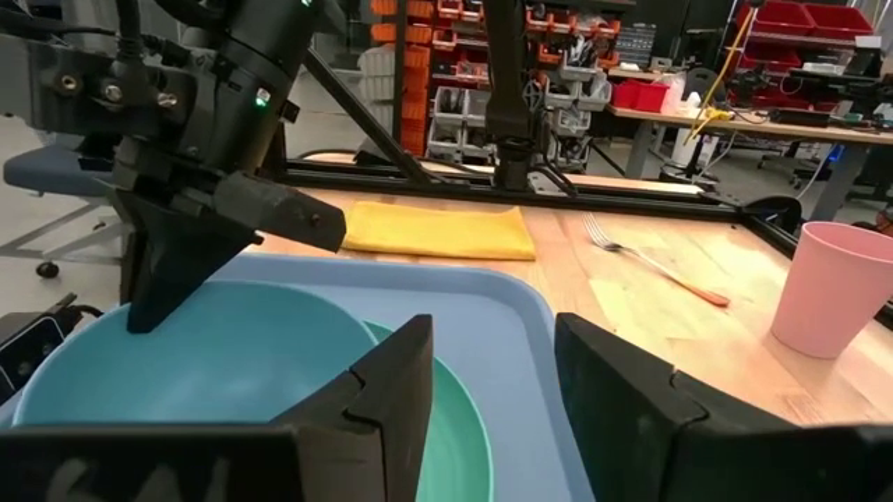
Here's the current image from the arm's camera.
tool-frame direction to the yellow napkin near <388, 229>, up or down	down
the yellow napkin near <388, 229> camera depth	54.2 cm
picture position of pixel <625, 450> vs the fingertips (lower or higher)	lower
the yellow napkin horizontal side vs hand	left
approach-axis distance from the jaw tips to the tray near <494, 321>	26.5 cm
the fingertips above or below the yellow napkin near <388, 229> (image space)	below
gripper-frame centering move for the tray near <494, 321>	3.1 cm to the right, then 14.5 cm down
